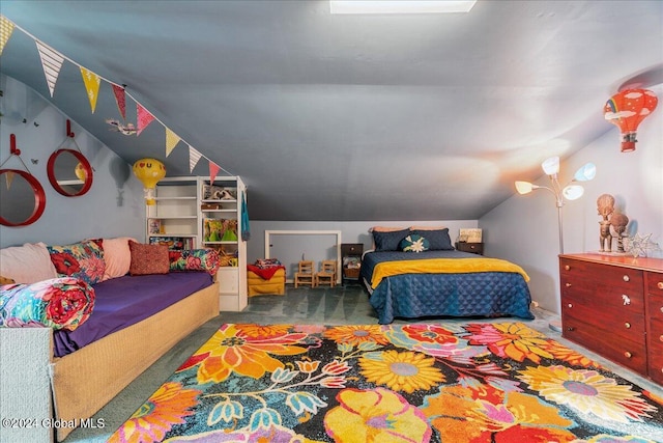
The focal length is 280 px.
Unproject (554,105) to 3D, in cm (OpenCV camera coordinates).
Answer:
(180, -93, 225)

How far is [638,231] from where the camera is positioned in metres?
2.31

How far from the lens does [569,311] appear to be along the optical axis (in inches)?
93.6

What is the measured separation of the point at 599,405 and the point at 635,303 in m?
0.78

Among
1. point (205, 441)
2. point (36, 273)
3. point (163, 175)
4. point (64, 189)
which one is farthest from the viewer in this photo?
point (163, 175)

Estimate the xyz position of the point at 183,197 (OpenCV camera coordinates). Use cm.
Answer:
(-185, -30, 349)

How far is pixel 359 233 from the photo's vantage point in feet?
15.3

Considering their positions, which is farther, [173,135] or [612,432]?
[173,135]

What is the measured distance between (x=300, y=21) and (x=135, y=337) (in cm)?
219

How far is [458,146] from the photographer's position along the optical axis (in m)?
2.84

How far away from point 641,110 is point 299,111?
2512mm

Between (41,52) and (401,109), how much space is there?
2267 millimetres

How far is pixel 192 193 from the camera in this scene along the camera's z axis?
12.2 ft

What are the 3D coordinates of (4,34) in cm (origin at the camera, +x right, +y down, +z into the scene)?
(-152, -87, 130)

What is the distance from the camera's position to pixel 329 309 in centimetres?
327

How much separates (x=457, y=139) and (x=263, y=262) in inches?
117

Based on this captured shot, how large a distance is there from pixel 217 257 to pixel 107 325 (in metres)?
1.47

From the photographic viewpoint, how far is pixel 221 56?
1.72 m

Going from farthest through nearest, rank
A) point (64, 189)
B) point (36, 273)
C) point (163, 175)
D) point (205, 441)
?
point (163, 175)
point (64, 189)
point (36, 273)
point (205, 441)

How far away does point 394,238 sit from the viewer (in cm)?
425

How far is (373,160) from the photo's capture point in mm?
3109

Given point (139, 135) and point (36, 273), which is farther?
point (139, 135)

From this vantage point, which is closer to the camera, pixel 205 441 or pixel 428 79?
pixel 205 441
